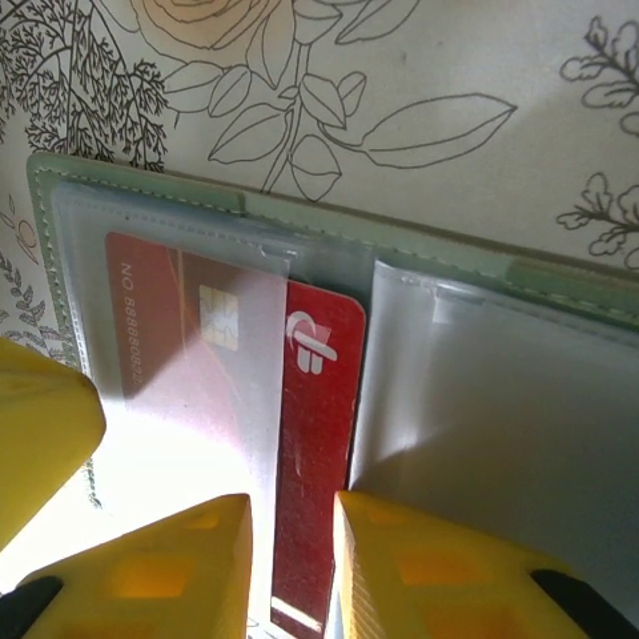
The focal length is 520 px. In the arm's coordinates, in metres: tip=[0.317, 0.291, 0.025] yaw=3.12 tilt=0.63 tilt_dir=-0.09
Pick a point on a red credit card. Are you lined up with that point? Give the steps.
Red credit card: at (317, 439)
Going straight down, the gripper lands at: (315, 494)
Error right in the picture ≈ 0.001 m
Error up in the picture ≈ 0.013 m
Picture right, in the arm's axes = (cos(yaw), sin(yaw)) = (cos(3.12), sin(3.12)) = (-1.000, 0.022)
Picture up, in the arm's axes = (-sin(yaw), cos(yaw)) = (-0.022, -1.000)
Move = error right × picture right + error up × picture up = 0.001 × (-1.000, 0.022) + 0.013 × (-0.022, -1.000) = (-0.001, -0.013) m
Target = tip + move = (0.317, 0.291) + (-0.001, -0.013) = (0.316, 0.278) m
Distance to move = √((-0.001)² + (-0.013)²) = 0.013 m
Lined up (within 0.02 m)? 0.013 < 0.02, so yes
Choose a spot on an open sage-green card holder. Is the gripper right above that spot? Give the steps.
Open sage-green card holder: at (457, 246)
Going straight down, the gripper lands at: (315, 494)
Error right in the picture ≈ 0.021 m
Error up in the picture ≈ 0.050 m
Picture right, in the arm's axes = (cos(yaw), sin(yaw)) = (cos(3.12), sin(3.12)) = (-1.000, 0.022)
Picture up, in the arm's axes = (-sin(yaw), cos(yaw)) = (-0.022, -1.000)
Move = error right × picture right + error up × picture up = 0.021 × (-1.000, 0.022) + 0.050 × (-0.022, -1.000) = (-0.022, -0.050) m
Target = tip + move = (0.317, 0.291) + (-0.022, -0.050) = (0.295, 0.241) m
Distance to move = √((-0.022)² + (-0.050)²) = 0.055 m
Lined up (within 0.02 m)? 0.055 ≥ 0.02, so no
